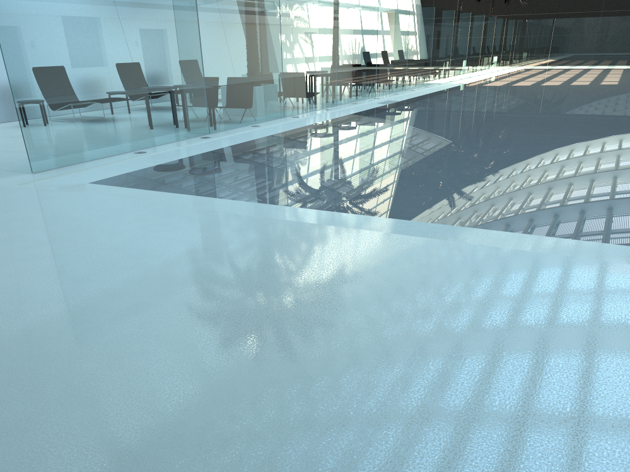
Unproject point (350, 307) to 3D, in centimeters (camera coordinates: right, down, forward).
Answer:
(22, 44, 342)

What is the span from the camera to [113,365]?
279 centimetres

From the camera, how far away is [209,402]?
2442 millimetres

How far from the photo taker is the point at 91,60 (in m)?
8.44

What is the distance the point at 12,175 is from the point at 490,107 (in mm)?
11653

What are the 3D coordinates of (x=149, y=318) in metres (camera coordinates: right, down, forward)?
(-1.01, 0.50, 3.31)

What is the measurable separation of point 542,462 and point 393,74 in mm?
18387

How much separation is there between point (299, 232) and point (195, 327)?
1.92 meters

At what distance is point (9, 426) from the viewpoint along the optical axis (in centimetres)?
229

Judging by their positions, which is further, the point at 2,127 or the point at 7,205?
the point at 2,127

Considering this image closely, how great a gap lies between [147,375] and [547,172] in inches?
244

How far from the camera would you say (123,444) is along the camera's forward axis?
7.10 ft

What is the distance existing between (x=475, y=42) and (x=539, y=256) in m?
26.9

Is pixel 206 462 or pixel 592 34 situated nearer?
pixel 206 462

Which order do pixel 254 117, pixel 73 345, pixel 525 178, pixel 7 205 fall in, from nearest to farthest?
pixel 73 345 < pixel 7 205 < pixel 525 178 < pixel 254 117

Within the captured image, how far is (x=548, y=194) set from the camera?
6.23m

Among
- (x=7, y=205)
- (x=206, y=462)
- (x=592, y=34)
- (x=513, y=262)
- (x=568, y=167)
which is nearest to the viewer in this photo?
(x=206, y=462)

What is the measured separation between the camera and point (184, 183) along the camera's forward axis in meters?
7.12

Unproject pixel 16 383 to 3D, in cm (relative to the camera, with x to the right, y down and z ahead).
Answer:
(-148, 72, 263)

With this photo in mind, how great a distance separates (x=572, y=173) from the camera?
723cm

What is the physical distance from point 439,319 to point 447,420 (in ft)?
3.30

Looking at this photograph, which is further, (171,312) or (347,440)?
(171,312)

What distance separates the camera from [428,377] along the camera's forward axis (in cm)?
262
